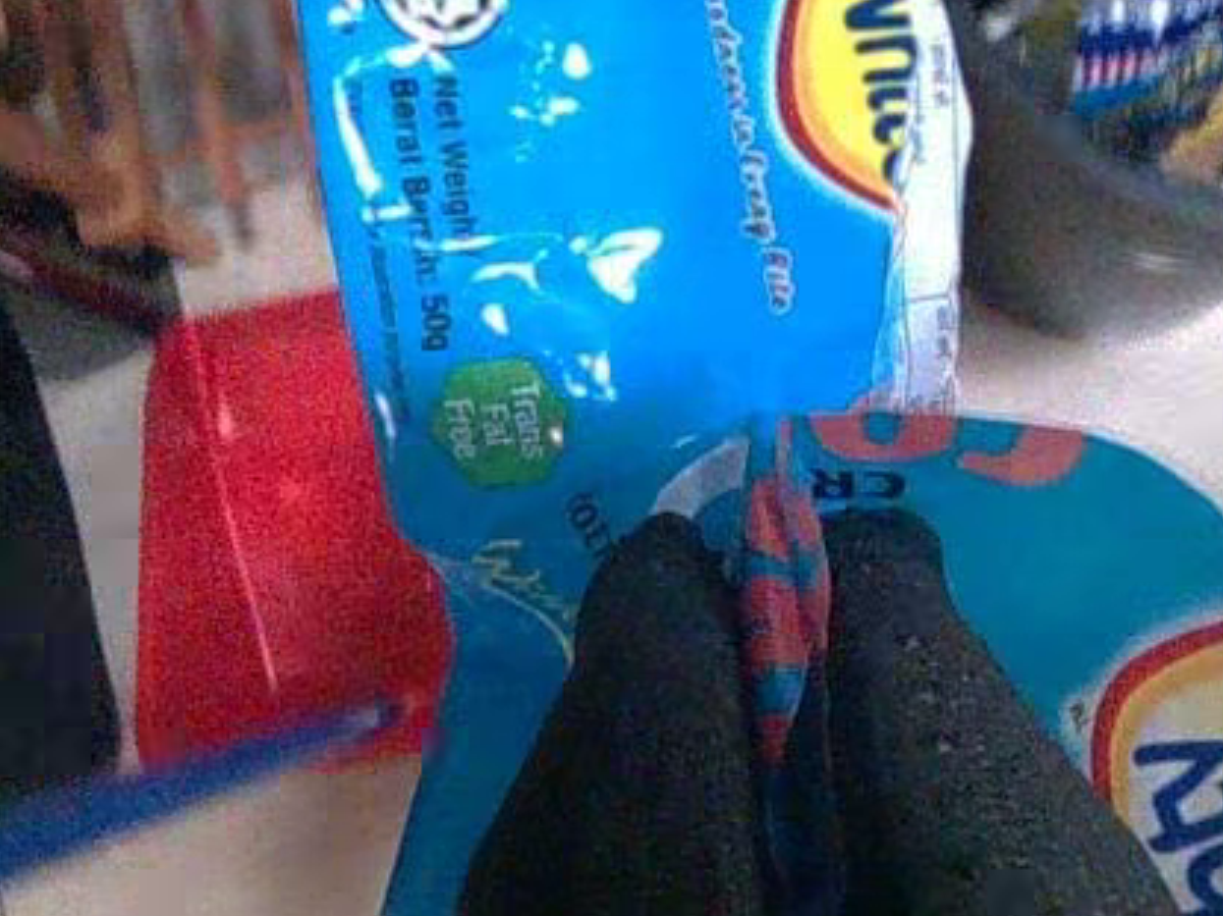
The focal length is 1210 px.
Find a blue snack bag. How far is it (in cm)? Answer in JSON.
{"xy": [629, 42], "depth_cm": 11.6}
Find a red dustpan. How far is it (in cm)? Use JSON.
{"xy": [287, 602], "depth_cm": 63.2}
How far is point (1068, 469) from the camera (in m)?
0.104
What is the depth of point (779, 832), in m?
0.068
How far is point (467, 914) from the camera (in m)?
0.064
